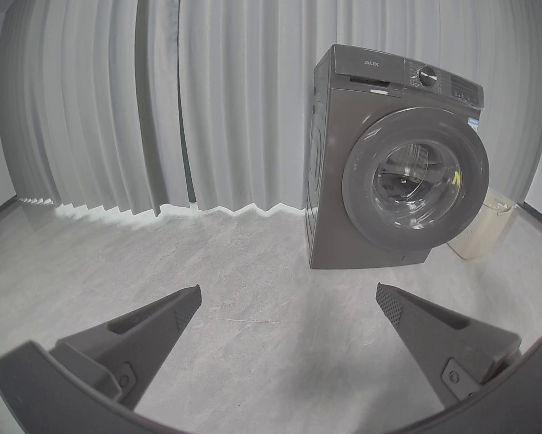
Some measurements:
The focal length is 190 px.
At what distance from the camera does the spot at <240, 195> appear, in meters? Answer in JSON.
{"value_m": 1.192}
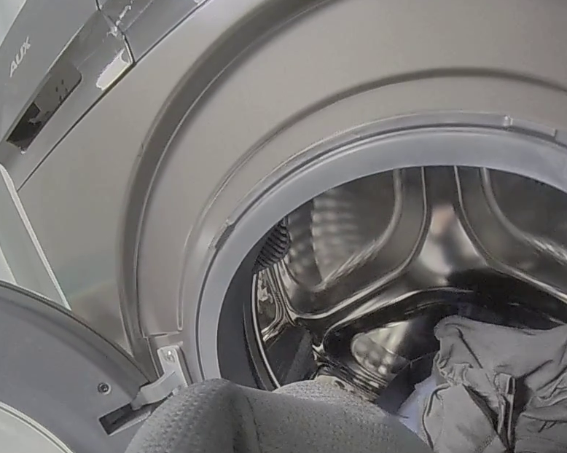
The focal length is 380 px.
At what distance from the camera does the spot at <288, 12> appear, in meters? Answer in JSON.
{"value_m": 0.169}
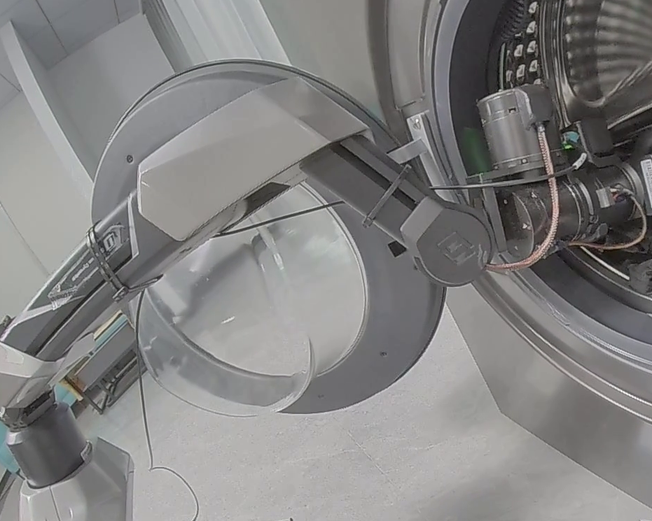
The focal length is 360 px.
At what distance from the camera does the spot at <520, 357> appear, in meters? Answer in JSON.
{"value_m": 0.388}
